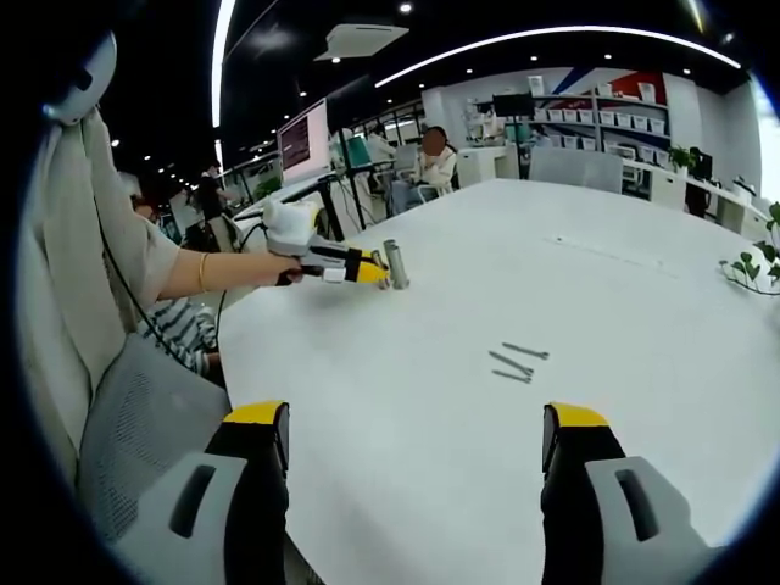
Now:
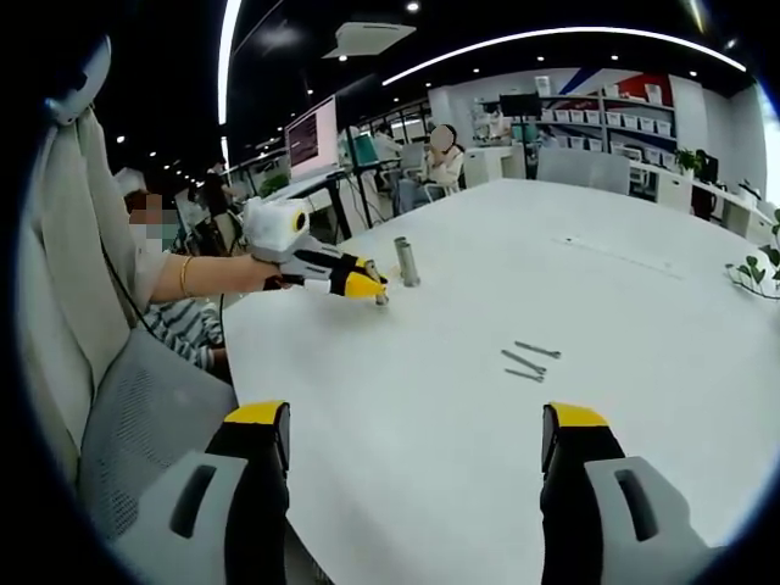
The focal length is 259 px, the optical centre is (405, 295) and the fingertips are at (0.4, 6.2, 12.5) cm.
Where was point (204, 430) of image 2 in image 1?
[200, 433]
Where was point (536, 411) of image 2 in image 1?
[535, 411]
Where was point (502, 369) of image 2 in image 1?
[490, 370]
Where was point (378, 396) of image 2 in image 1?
[370, 396]
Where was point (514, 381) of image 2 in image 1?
[501, 382]
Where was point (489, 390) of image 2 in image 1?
[480, 391]
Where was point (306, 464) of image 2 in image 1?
[305, 465]
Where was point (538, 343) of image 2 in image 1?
[525, 344]
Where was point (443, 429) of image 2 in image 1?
[432, 430]
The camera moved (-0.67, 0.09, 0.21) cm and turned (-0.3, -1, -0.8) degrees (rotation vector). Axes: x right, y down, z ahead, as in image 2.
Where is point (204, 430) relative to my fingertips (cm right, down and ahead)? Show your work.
In image 1: (200, 433)
Lens distortion: too large to triangulate
Estimated depth ≈ 19.2 cm
Right of the camera ≈ -22.5 cm
Down from the camera ≈ 15.1 cm
From the fingertips = (right, down, depth) − fingertips = (-22.5, 15.1, 19.2) − (0.4, 6.2, 12.5) = (-22.9, 8.9, 6.7) cm
Is that point where the fingertips would close? no
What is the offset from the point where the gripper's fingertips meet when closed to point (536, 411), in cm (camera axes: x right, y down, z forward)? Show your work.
In image 1: (535, 411)
Lens distortion: too large to triangulate
Estimated depth ≈ 18.4 cm
Right of the camera ≈ 11.2 cm
Down from the camera ≈ 9.9 cm
From the fingertips = (right, down, depth) − fingertips = (11.2, 9.9, 18.4) − (0.4, 6.2, 12.5) = (10.8, 3.7, 5.9) cm
Is that point where the fingertips would close? no
